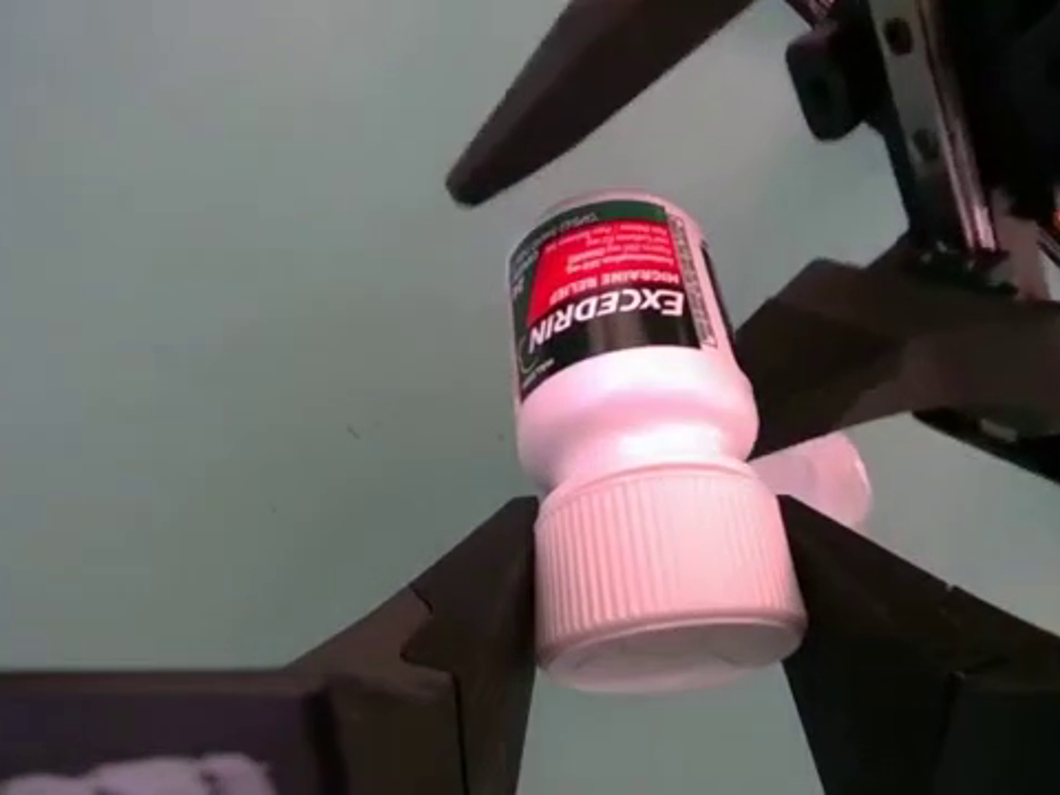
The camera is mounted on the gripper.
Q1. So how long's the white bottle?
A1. Measured end to end, the white bottle is approximately 3 inches.

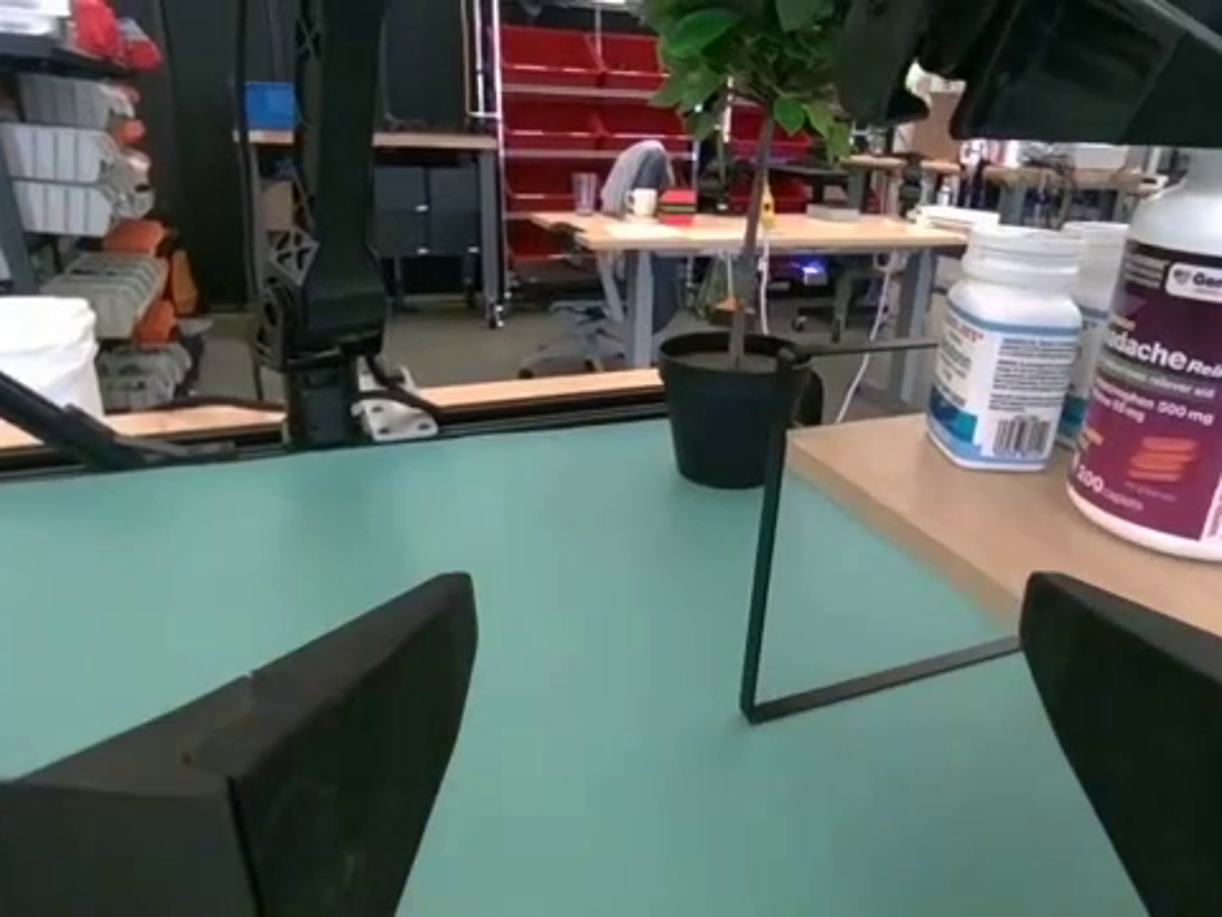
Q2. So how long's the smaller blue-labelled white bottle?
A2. Measured end to end, the smaller blue-labelled white bottle is approximately 3 inches.

